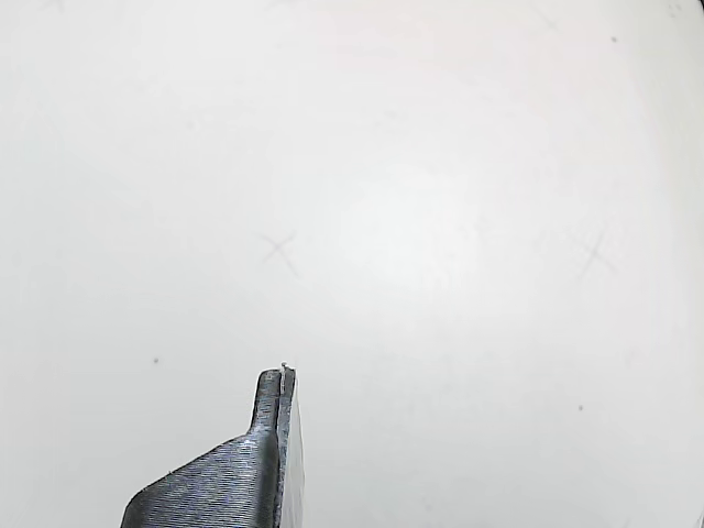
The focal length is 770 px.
The range from the camera to the spot at (92,378) is 217 mm.
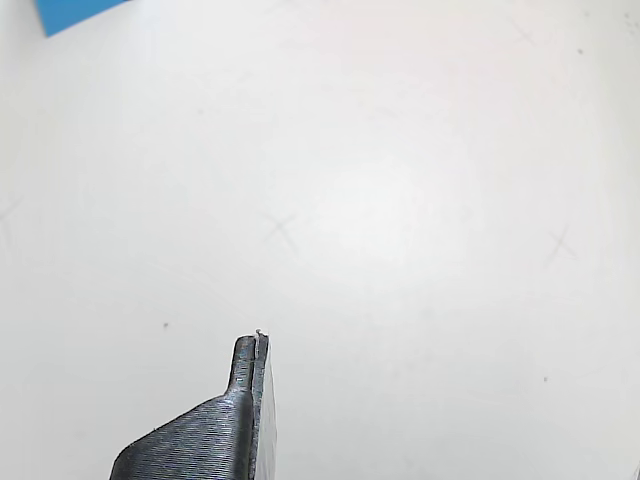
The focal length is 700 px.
The range from the camera to the spot at (487,355) is 231 mm.
